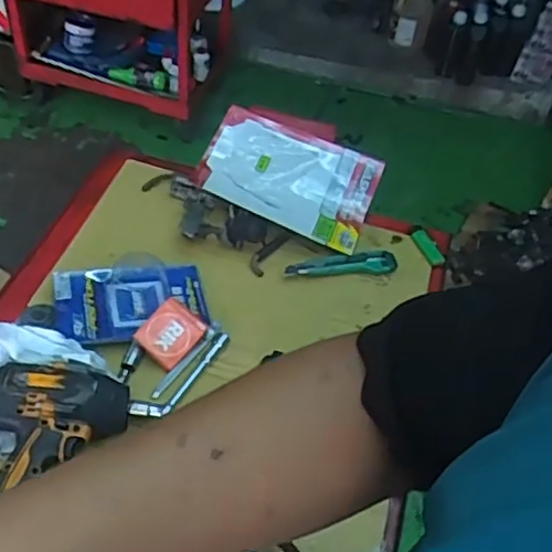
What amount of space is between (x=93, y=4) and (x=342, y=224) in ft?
4.397

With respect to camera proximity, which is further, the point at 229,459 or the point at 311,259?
the point at 311,259

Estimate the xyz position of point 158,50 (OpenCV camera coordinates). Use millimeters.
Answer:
(-377, -724, 2200)

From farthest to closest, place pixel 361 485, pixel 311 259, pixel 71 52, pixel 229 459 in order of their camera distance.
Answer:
pixel 71 52 > pixel 311 259 > pixel 361 485 > pixel 229 459

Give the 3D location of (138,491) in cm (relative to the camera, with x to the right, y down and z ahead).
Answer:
(-6.5, 10.2, 33.0)

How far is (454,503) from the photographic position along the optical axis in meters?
0.303

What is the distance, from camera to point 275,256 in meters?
1.044

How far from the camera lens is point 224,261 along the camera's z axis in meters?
1.038

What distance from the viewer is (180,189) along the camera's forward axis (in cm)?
111.0

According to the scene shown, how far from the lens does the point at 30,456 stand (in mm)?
745

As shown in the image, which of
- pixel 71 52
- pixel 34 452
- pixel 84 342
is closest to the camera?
pixel 34 452

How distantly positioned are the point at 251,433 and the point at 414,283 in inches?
28.83

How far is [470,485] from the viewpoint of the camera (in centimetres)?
29.6

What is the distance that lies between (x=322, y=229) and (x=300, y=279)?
0.099m

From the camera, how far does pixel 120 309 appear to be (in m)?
0.953

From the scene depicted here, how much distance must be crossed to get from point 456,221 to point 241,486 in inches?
75.79

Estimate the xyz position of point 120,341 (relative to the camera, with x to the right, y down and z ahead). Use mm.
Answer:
(-206, 87, 921)

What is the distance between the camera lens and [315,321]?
3.256 ft

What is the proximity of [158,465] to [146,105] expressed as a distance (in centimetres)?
203.8

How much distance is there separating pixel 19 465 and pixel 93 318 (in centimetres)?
24.9

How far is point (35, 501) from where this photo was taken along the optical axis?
320mm

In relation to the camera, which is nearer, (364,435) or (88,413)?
(364,435)
